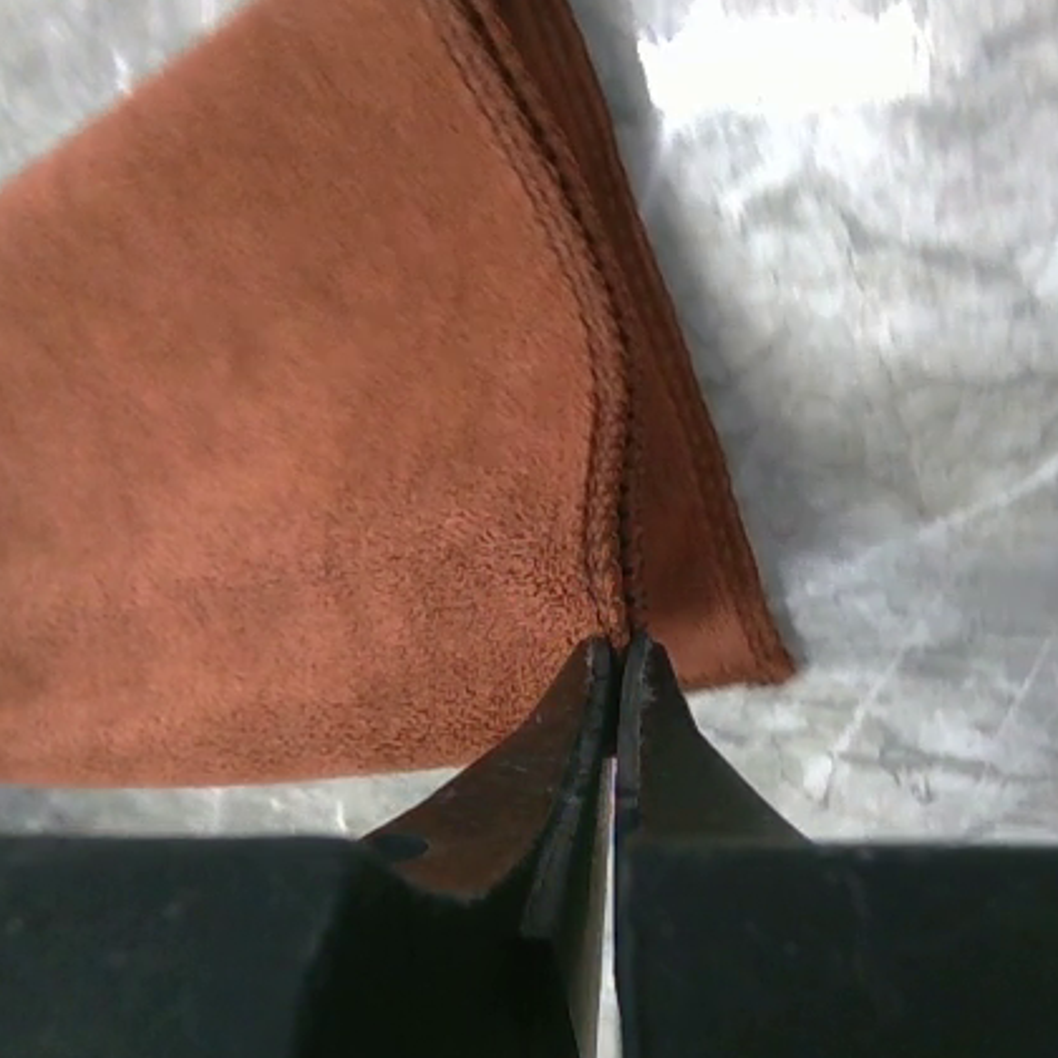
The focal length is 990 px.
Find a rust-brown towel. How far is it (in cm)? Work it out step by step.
Pixel: (260, 444)
Endpoints: (156, 82), (337, 774)
Span in the image = √((337 − 156)² + (774 − 82)²) = 715 px
Physical span ≈ 15.1 cm
Depth = focal length × physical span / span in the image = 990 × 15.1 / 715 = 20.9 cm
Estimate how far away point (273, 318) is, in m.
0.205
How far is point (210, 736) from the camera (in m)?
0.245
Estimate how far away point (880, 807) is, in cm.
19.5
